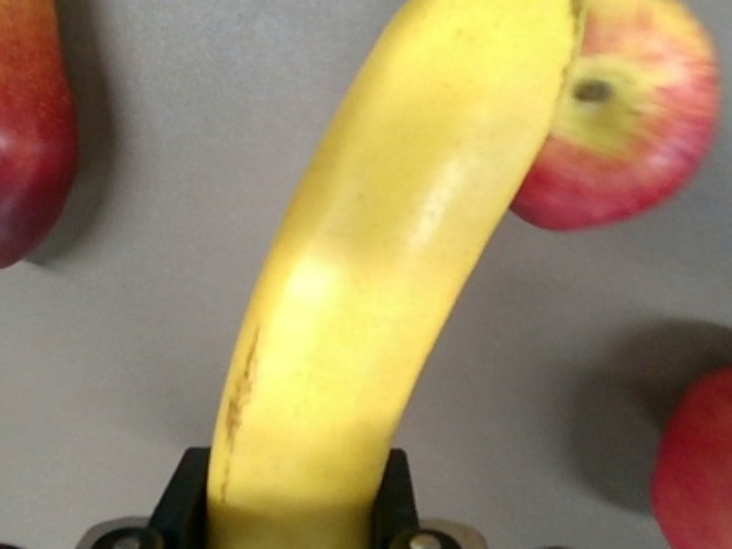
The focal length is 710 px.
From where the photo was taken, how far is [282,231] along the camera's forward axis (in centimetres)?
13.2

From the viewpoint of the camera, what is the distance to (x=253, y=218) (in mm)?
265

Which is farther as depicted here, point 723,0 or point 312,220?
point 723,0

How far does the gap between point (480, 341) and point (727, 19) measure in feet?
0.45

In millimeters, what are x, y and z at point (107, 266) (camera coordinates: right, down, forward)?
(-103, -3, 278)

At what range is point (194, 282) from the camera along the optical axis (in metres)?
0.28

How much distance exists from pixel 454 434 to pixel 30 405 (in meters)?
0.18

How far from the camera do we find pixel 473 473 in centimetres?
28.7

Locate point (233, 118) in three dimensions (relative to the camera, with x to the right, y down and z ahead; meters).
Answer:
(-0.049, -0.057, 0.256)

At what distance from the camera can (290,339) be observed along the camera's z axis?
4.89 inches

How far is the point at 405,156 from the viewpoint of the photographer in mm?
118

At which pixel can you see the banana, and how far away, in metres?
[377, 293], 0.121 metres

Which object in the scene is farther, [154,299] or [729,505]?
[154,299]

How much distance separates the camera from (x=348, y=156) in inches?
4.82

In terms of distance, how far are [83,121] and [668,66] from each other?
202 mm

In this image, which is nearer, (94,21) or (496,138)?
(496,138)

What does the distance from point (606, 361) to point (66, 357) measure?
0.706 feet

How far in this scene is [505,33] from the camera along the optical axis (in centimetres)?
11.7
